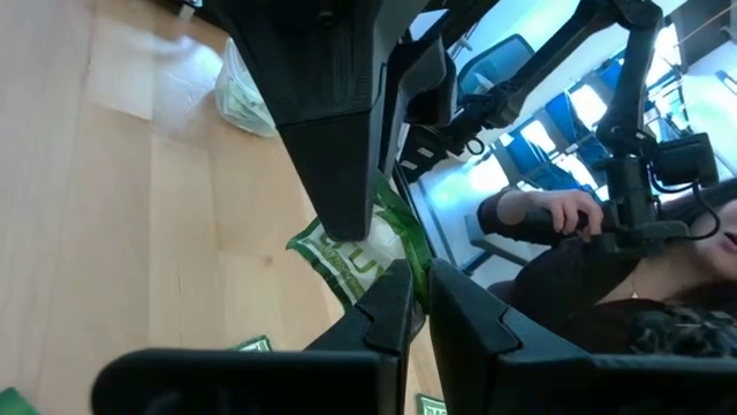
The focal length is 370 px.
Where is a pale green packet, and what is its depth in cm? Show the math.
Position in the image: (351, 263)
Endpoints: (339, 297), (423, 229)
Span in the image = √((423 − 339)² + (297 − 229)²) = 108 px
True span ≈ 3.1 cm
Distance from the camera = focal length × true span / span in the image = 370 × 3.1 / 108 = 10.6 cm
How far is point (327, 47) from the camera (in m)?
0.100
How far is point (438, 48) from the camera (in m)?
0.144
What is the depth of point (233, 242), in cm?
29.5
